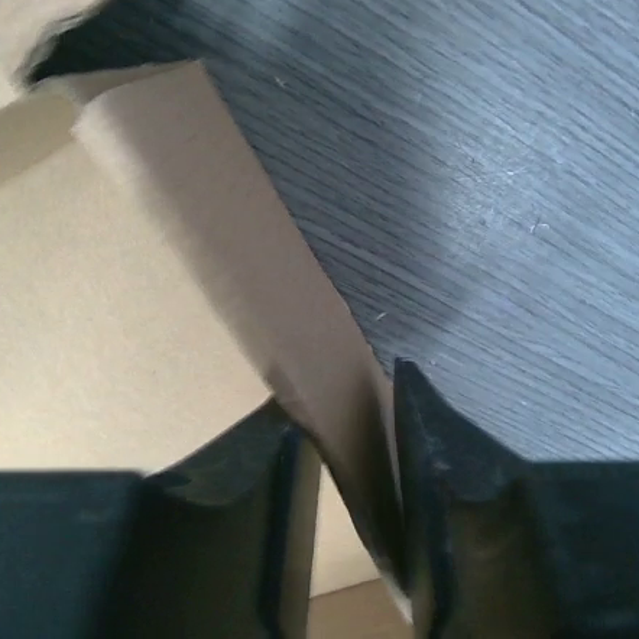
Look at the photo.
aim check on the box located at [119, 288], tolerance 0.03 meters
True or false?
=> false
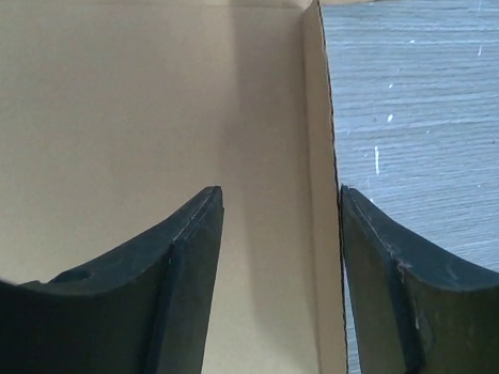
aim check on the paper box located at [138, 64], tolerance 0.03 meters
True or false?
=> false
